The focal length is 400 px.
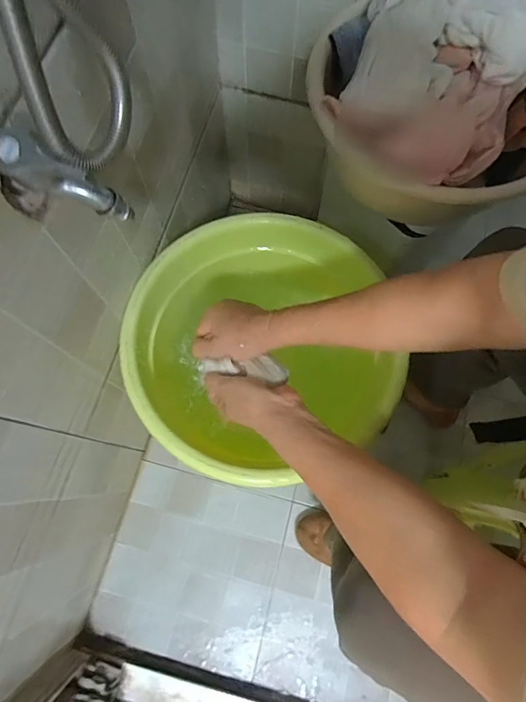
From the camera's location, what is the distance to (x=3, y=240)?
290 mm

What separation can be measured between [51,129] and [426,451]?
762mm

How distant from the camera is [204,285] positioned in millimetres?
636

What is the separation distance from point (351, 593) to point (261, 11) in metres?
0.722

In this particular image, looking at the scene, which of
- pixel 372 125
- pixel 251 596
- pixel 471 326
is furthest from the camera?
pixel 251 596

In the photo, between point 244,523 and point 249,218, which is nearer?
point 249,218

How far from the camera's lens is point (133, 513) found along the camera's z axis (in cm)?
72.8

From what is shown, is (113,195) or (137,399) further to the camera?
(137,399)

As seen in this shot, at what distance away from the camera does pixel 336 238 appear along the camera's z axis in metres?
0.561

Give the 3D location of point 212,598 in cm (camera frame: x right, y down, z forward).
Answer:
(-8.7, 43.2, 69.9)

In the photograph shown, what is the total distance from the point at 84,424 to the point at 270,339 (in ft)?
0.852

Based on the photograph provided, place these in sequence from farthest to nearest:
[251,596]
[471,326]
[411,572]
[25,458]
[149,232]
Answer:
[251,596] → [149,232] → [25,458] → [471,326] → [411,572]

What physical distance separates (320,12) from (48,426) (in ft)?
2.058

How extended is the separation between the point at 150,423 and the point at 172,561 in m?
0.373

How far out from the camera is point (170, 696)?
636 millimetres

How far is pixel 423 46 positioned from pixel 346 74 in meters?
0.123

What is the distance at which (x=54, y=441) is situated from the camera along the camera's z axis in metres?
0.436

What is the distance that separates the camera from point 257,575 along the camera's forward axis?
0.720m

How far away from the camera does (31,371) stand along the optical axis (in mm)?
368

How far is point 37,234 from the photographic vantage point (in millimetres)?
323

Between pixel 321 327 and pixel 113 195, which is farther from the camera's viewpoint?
pixel 321 327

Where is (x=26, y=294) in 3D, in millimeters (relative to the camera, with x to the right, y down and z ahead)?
(-196, -46, 331)

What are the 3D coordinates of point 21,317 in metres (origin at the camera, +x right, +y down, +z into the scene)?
(-0.201, -0.028, 0.333)
